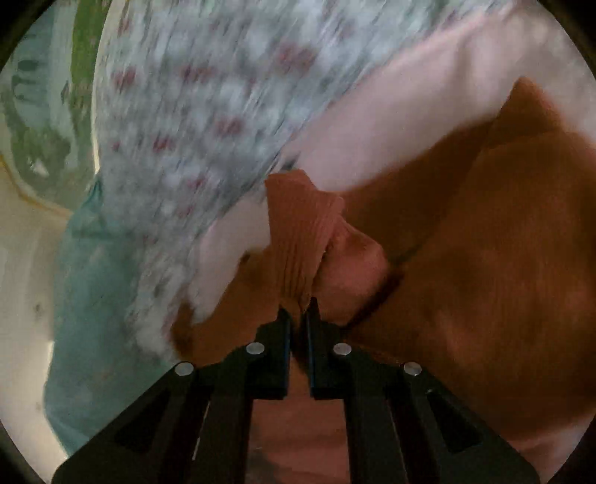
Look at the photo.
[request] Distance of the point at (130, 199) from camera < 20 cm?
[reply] No
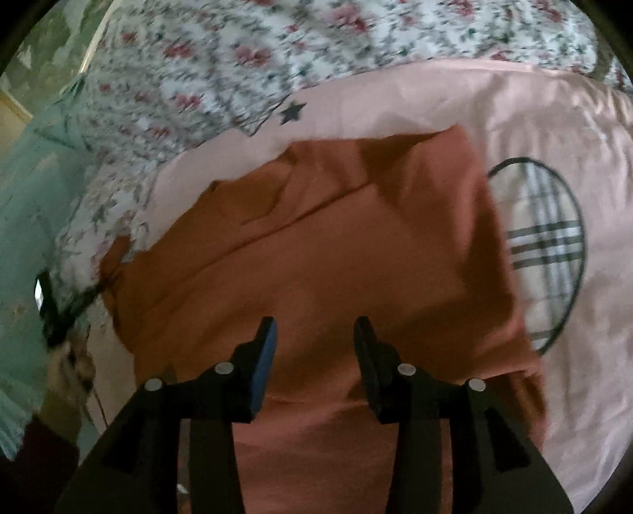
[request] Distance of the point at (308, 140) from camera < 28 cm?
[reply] Yes
